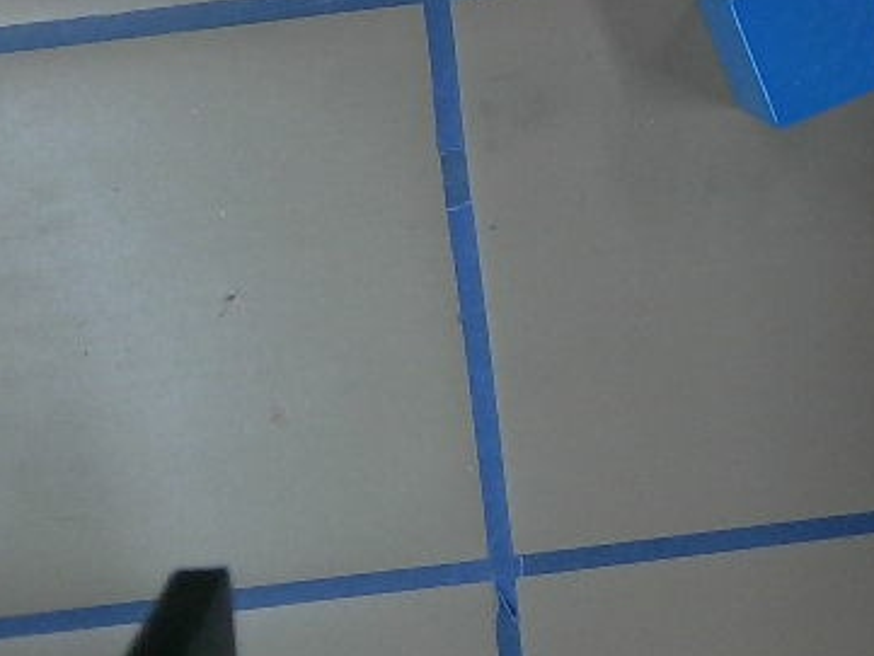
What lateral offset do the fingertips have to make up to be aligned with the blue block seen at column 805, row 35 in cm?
9.5 right
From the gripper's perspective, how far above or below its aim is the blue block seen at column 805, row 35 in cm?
8.2 up
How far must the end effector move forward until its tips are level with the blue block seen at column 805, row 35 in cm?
22.7
